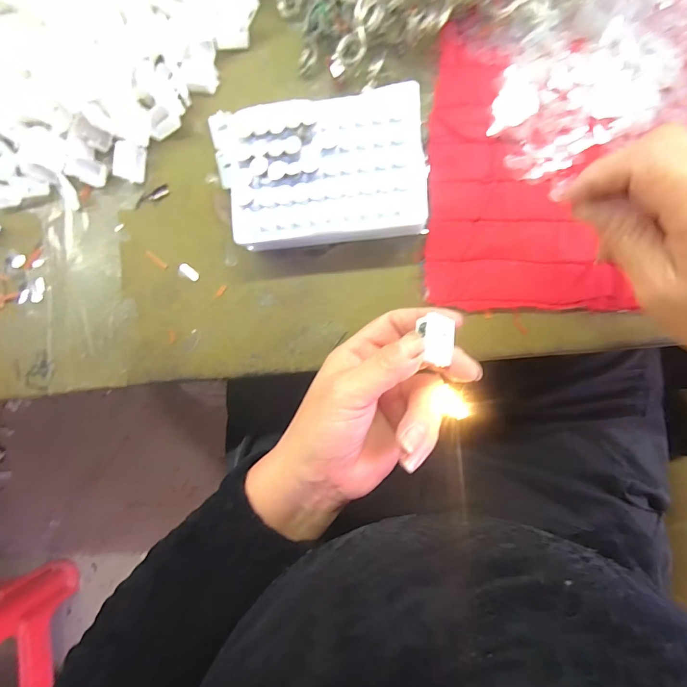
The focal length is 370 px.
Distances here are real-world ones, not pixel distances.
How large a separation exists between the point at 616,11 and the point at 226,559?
0.438 metres

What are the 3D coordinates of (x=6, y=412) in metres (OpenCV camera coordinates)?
(-1.043, 0.212, 1.154)

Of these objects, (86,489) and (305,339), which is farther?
(86,489)

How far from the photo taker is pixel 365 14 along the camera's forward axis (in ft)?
0.843

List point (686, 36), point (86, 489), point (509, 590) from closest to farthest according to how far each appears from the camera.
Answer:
point (509, 590)
point (686, 36)
point (86, 489)

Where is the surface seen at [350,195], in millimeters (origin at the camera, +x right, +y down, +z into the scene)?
(5, -101, 252)

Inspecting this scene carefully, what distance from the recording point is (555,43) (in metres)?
0.258

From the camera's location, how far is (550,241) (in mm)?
253

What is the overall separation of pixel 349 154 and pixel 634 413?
0.347 meters

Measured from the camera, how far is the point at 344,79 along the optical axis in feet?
0.926

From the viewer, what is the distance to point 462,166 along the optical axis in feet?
0.858

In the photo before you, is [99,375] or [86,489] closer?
[99,375]

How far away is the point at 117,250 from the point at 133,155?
0.254 feet

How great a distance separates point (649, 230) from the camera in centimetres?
16.9

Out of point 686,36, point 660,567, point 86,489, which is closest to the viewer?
point 686,36

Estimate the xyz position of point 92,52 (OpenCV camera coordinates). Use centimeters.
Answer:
(-19.3, -22.3, 28.6)

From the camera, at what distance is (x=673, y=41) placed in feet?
0.816

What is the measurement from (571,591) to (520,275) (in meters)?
0.183

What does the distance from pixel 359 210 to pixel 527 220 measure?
117 millimetres

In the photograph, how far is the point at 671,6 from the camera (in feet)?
0.818

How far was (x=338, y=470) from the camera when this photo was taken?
215 mm

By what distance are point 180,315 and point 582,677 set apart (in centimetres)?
30.3

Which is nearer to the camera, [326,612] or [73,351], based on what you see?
[326,612]
